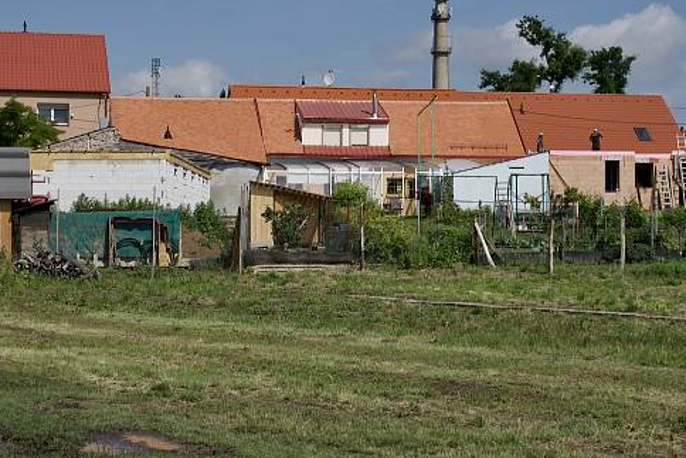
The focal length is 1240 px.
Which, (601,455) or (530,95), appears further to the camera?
(530,95)

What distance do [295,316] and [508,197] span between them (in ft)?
99.5

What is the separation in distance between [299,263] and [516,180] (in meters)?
22.2

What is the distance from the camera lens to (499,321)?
20668 mm

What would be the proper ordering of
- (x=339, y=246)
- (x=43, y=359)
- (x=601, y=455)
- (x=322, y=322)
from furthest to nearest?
(x=339, y=246) > (x=322, y=322) > (x=43, y=359) > (x=601, y=455)

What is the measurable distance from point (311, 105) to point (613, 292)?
42.5 meters

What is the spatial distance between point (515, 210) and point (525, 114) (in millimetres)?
28133

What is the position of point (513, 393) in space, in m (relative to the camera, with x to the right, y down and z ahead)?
(1.86, 1.79, 13.61)

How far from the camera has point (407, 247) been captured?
3299 cm

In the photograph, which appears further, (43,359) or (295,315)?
(295,315)

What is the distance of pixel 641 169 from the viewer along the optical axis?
58108mm

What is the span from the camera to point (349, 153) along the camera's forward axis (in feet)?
213

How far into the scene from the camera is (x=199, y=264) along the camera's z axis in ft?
108

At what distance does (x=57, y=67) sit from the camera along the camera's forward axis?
66359 millimetres

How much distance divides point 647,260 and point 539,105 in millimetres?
38929

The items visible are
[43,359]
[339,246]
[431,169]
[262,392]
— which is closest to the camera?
[262,392]

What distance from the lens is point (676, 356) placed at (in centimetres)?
1720

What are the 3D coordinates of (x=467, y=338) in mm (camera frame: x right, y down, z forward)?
(1909, 1682, 19230)

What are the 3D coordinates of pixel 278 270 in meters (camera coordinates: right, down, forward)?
(-1.68, 1.07, 32.09)

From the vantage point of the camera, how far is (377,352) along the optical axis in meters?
17.5

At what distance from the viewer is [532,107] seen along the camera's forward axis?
71592 millimetres

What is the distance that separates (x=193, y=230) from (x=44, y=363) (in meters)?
20.4

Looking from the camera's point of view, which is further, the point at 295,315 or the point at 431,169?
the point at 431,169
